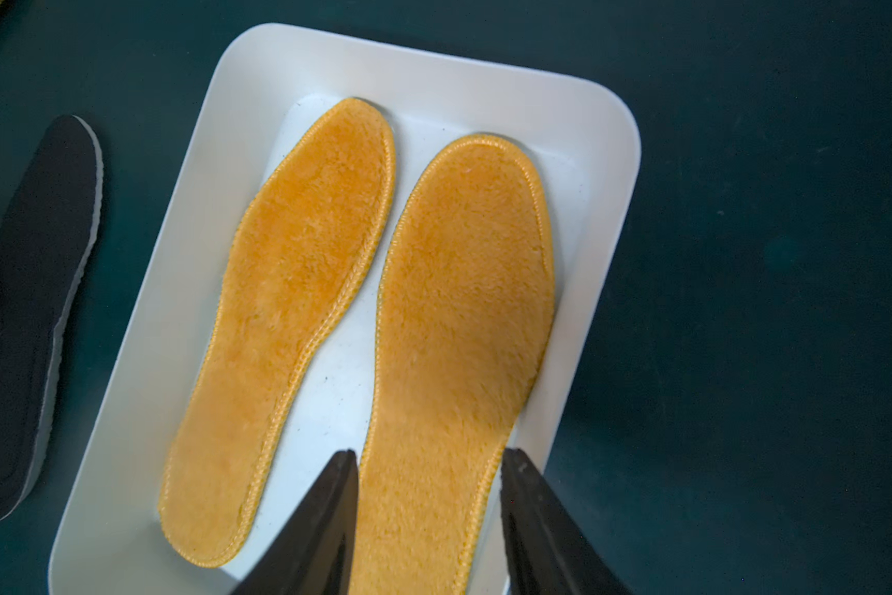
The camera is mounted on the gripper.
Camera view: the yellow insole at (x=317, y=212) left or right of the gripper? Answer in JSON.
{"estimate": "left"}
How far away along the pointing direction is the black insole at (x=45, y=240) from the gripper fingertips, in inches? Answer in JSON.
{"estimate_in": 6.3}
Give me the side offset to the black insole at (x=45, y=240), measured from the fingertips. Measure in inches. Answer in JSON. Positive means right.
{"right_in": -10.1}
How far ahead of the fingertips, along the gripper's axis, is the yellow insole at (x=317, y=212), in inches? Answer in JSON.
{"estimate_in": 4.7}
